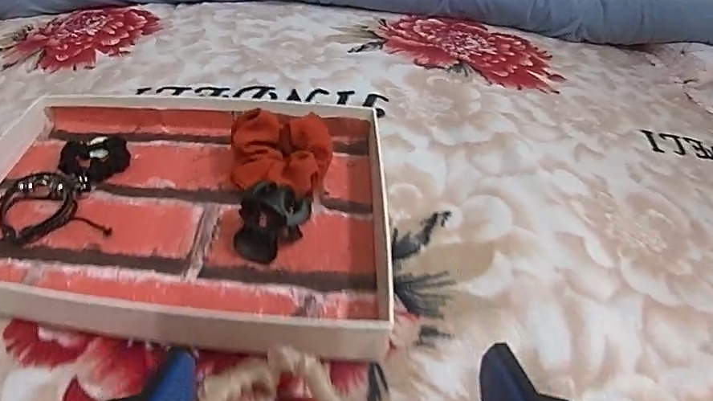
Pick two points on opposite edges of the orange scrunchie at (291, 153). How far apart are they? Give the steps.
Physical size ~ 7.5 cm
Edges: (232, 148), (331, 159)
Size in the image = sqrt((331 - 232)**2 + (159 - 148)**2) = 100 px
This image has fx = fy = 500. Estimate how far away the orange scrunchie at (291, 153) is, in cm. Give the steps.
Depth = focal length * physical size / size in the image = 500 * 7.5 / 100 = 37.5 cm
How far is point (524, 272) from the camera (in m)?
0.32
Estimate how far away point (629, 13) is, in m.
0.69
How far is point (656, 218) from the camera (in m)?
0.38
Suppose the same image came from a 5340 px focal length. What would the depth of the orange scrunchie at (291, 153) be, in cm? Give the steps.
Depth = focal length * physical size / size in the image = 5340 * 7.5 / 100 = 400.5 cm
